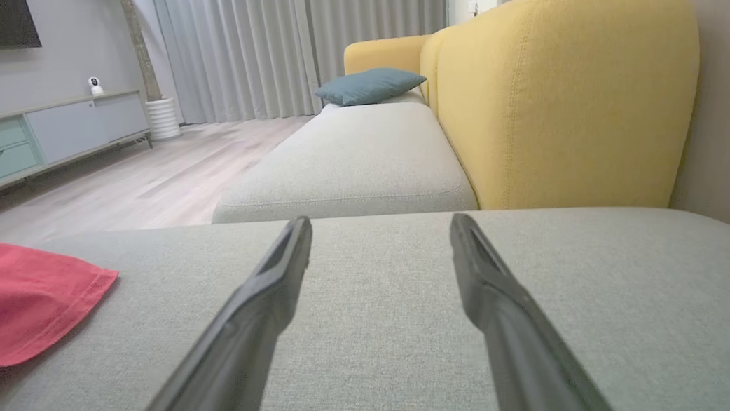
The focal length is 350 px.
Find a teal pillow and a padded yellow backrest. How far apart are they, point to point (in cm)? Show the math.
Teal pillow: at (367, 87), depth ≈ 172.3 cm
Padded yellow backrest: at (569, 67), depth ≈ 51.0 cm
Difference in the image plane ≈ 49.0 cm
Depth difference = 172.3 − 51.0 = 121.3 cm
Distance = √(difference in the image plane² + depth difference²) = √(49.0² + 121.3²) = 130.8 cm
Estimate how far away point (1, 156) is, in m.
1.813
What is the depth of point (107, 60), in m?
2.926
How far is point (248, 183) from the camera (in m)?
0.774
